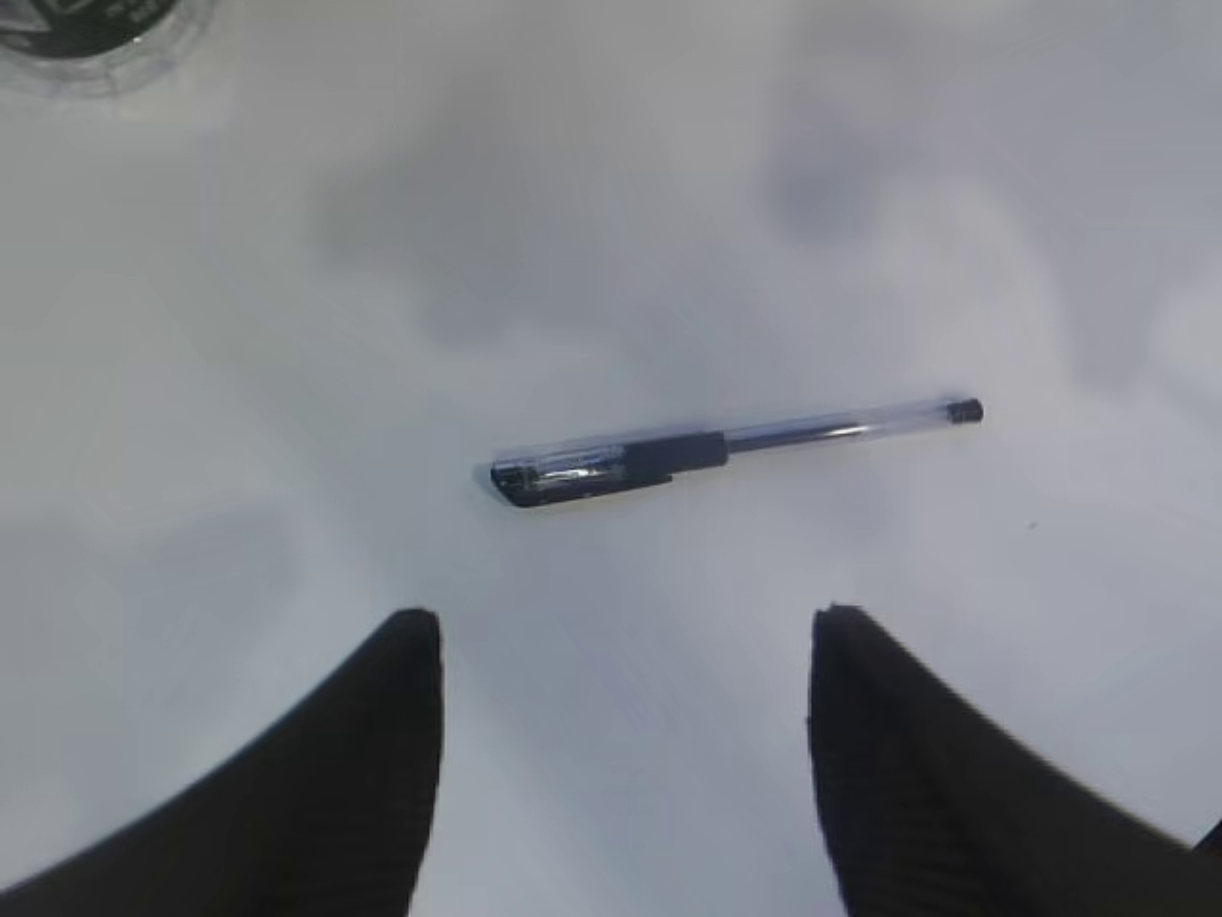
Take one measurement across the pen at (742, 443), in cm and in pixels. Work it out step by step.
Actual size ≈ 15.0 cm
Edge pixels: (494, 486), (980, 403)
Apparent size = √((980 - 494)² + (486 - 403)²) = 493 px
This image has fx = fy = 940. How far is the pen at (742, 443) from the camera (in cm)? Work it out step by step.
Distance from the camera = focal length · actual size / apparent size = 940 · 15.0 / 493 = 28.6 cm
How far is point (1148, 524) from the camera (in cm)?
30.0
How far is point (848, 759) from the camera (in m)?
0.103
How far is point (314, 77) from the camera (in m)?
0.268
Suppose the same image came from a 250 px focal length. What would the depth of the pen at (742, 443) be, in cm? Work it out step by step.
Distance from the camera = focal length · actual size / apparent size = 250 · 15.0 / 493 = 7.6 cm
